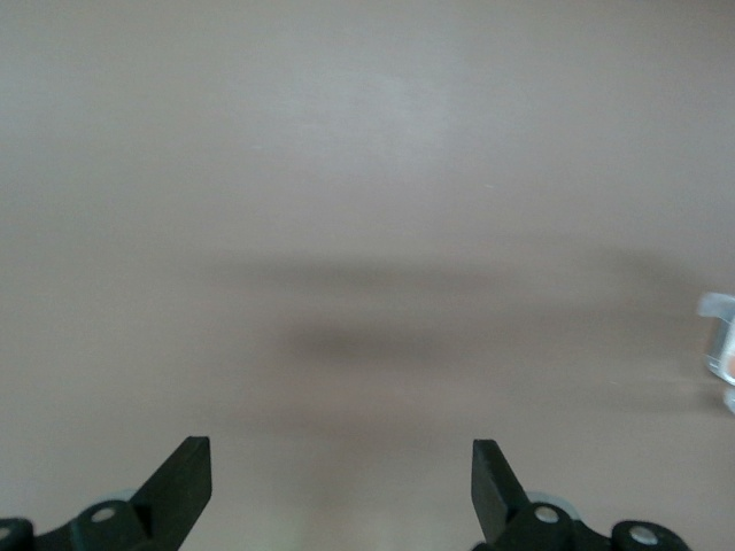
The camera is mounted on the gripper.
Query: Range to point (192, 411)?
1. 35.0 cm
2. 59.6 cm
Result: 2
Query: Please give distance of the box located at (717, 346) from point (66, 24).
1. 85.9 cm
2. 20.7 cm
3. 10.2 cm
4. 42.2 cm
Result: 1
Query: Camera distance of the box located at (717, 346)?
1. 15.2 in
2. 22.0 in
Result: 2
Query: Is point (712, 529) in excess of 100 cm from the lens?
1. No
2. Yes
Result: 1
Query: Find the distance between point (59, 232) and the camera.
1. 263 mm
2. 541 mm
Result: 2
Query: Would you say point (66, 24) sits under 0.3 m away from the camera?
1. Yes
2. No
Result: 2
